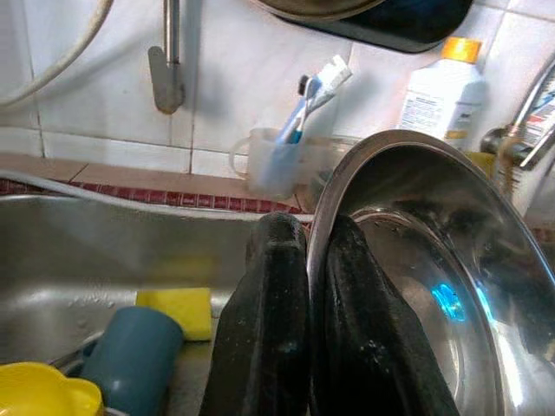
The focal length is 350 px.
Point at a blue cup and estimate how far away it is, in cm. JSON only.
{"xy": [130, 363], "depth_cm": 32.0}
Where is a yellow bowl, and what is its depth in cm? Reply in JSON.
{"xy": [35, 389], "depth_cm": 28.8}
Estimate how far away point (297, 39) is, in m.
0.433
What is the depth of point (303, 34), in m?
0.432
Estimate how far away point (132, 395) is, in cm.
30.9
